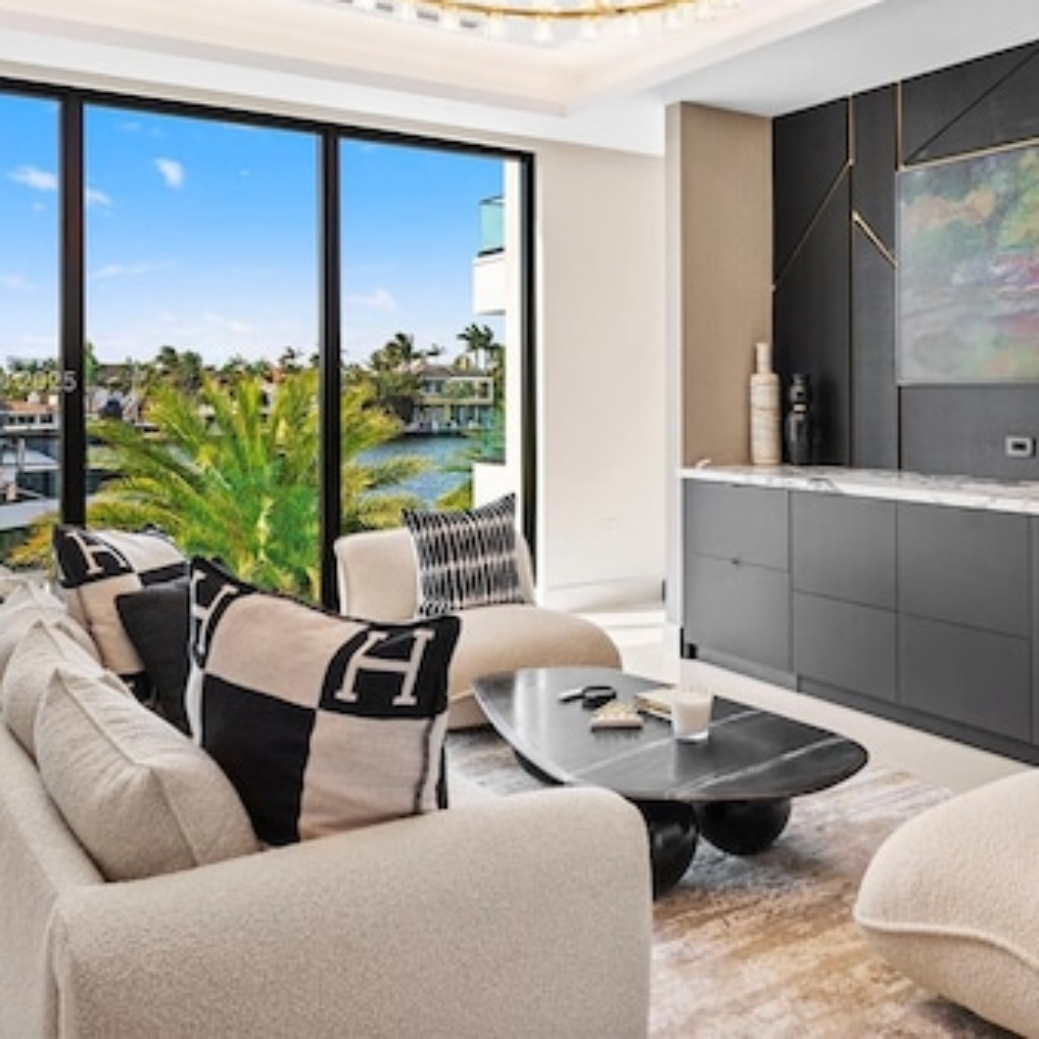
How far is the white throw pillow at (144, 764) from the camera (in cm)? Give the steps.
Edge pixels: (56, 669), (196, 868)
Physical size ≈ 33.9 cm
Apparent size = √((196 − 56)² + (868 − 669)²) = 243 px
Focal length ≈ 1180 px
Distance = focal length × physical size / apparent size = 1180 × 33.9 / 243 = 164.6 cm
